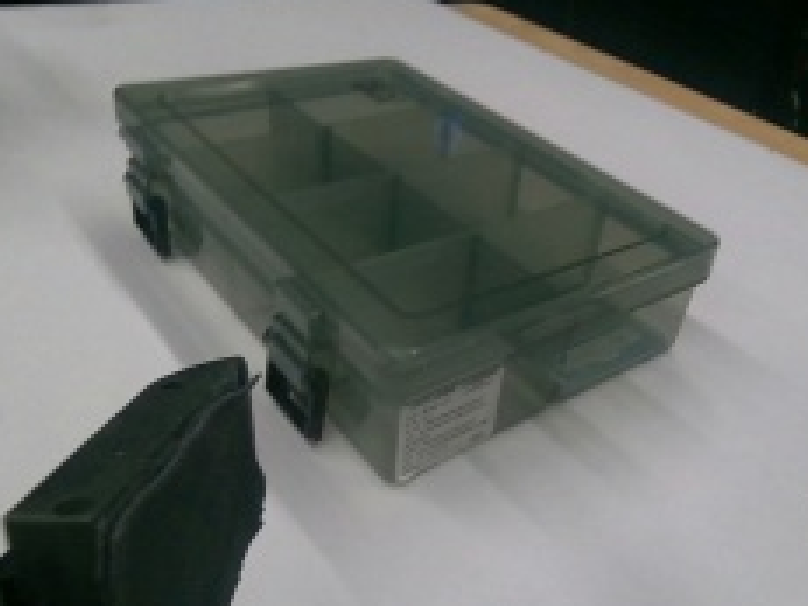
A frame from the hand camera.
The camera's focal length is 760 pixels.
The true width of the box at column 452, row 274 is 20.1cm.
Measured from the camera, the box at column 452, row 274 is 23.7cm away.
